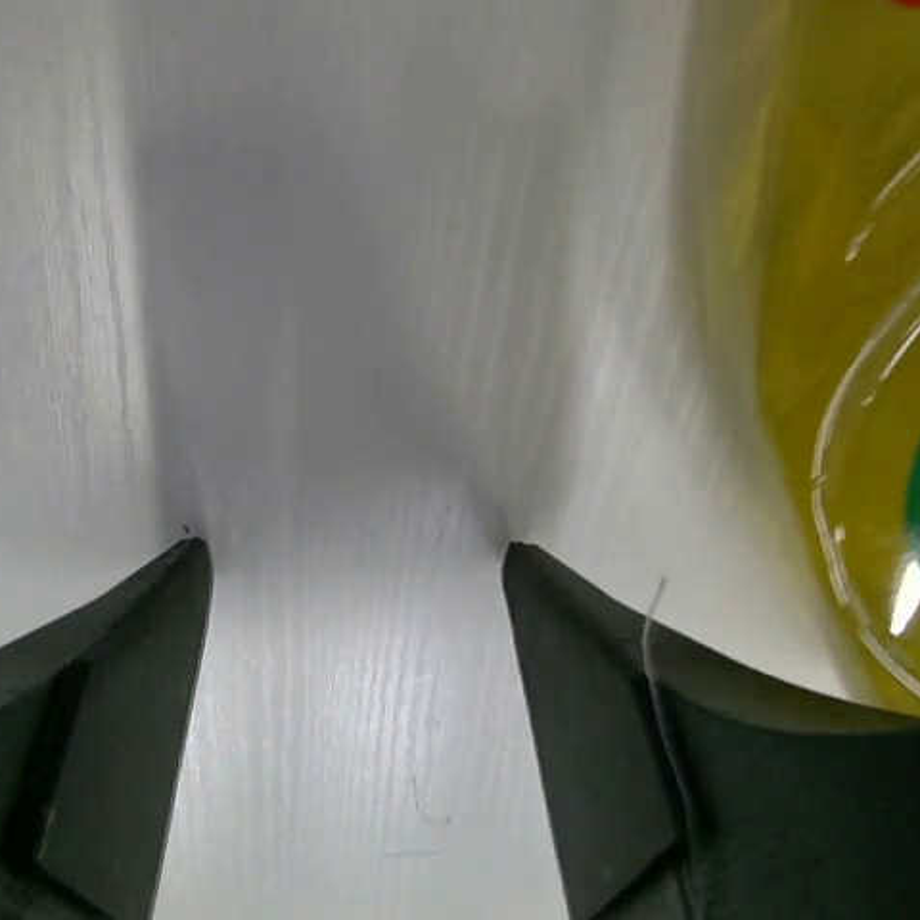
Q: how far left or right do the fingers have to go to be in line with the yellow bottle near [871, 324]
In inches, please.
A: Right by 3.4 in.
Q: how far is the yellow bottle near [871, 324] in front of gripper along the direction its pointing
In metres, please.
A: 0.019 m.
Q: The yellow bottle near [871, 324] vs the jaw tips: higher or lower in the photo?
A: Higher.
